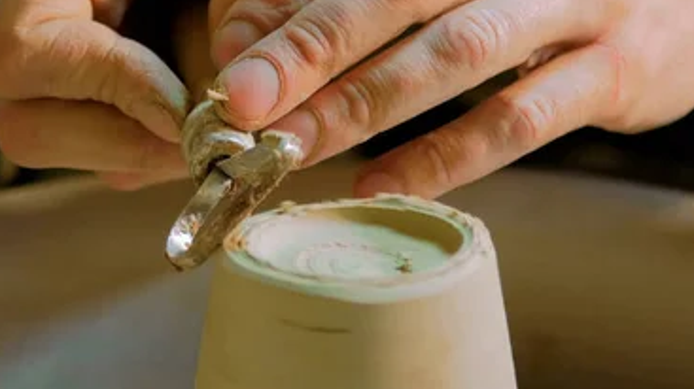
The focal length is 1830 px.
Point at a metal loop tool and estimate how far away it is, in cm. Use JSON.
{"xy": [224, 182], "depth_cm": 55.1}
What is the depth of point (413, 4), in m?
0.580
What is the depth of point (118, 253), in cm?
72.1
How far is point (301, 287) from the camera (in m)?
0.531
